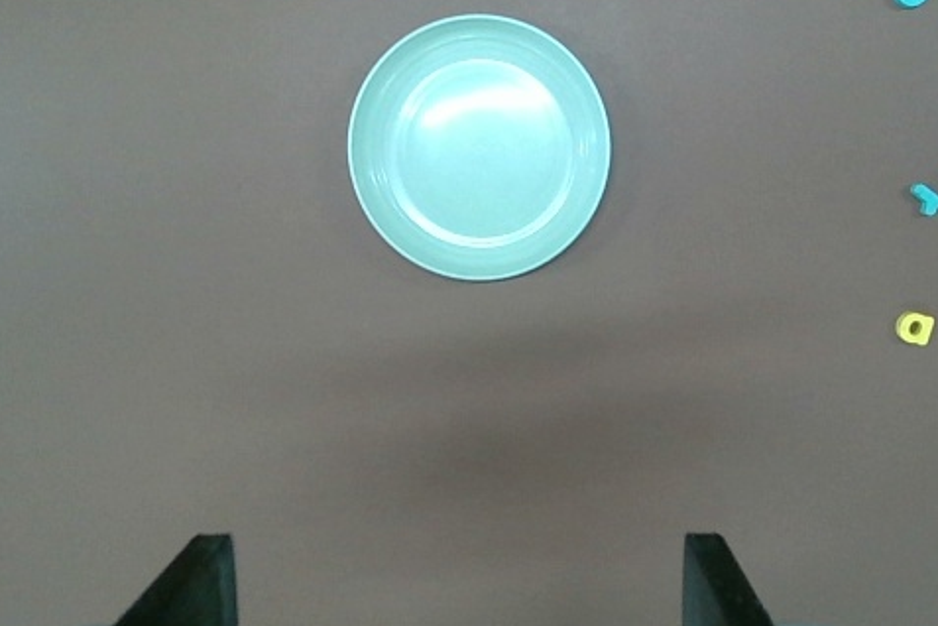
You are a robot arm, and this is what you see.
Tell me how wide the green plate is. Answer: Around 7.7 inches across.
